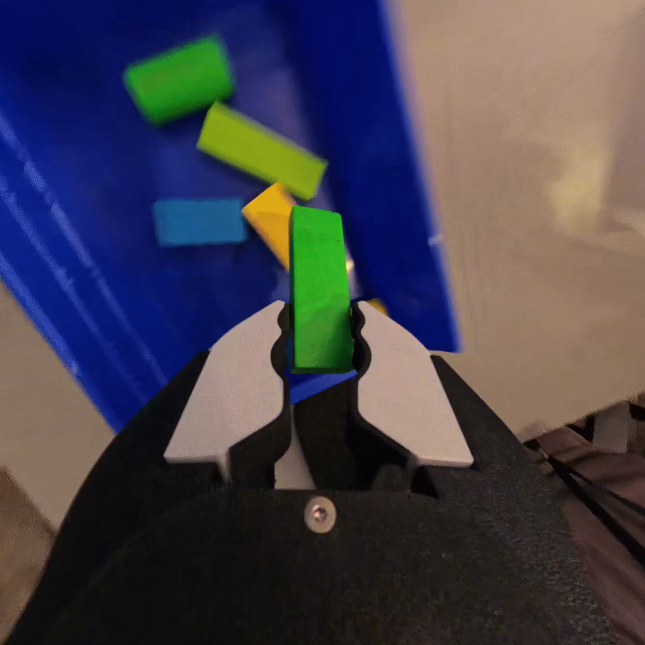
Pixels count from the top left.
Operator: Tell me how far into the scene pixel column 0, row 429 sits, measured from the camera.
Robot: The estimated depth of pixel column 0, row 429 from the camera is 0.235 metres.
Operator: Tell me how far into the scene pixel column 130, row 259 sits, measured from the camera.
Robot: The estimated depth of pixel column 130, row 259 from the camera is 0.221 metres.
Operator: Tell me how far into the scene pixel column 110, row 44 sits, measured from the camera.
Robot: The estimated depth of pixel column 110, row 44 from the camera is 0.184 metres.
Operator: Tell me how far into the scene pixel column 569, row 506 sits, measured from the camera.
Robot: The estimated depth of pixel column 569, row 506 from the camera is 0.371 metres.
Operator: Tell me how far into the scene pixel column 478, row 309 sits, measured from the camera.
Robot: The estimated depth of pixel column 478, row 309 from the camera is 0.303 metres.
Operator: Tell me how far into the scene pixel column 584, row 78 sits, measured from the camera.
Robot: The estimated depth of pixel column 584, row 78 from the camera is 0.259 metres.
